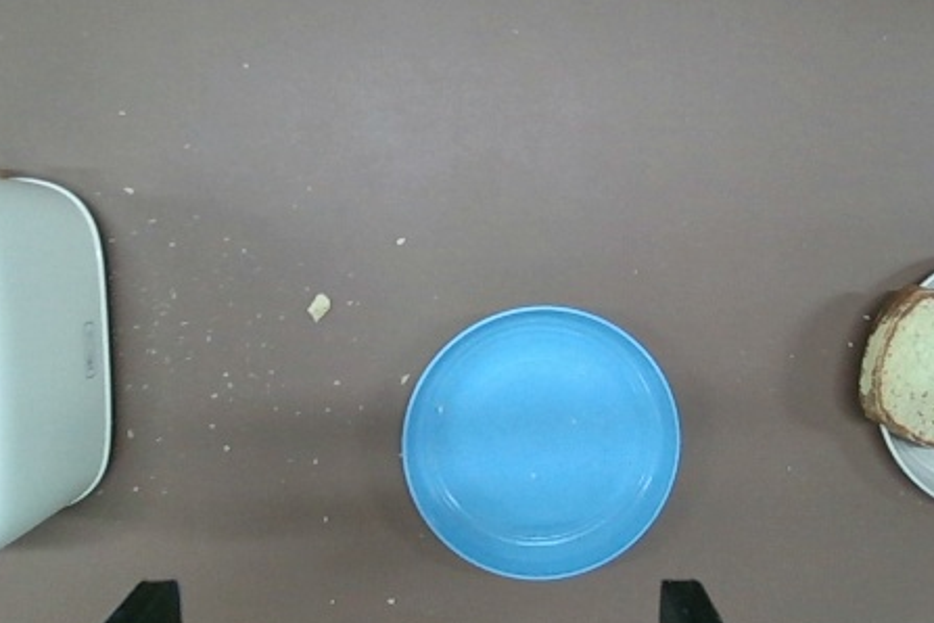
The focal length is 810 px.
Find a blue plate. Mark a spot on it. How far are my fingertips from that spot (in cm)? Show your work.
Where the fingertips would meet: at (424, 597), depth: about 16.4 cm
Blue plate: at (540, 427), depth: about 59.4 cm
Ahead = object depth - fingertip depth = 59.4 - 16.4 = 43.0 cm
Right of the fingertips: about 5.8 cm
Down from the fingertips: about 3.8 cm
Total distance = sqrt(ahead^2 + right^2 + down^2) = sqrt(43.0^2 + 5.8^2 + 3.8^2) = 43.6 cm
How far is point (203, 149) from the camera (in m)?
0.575
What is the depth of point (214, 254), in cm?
58.1
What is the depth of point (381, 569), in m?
0.601
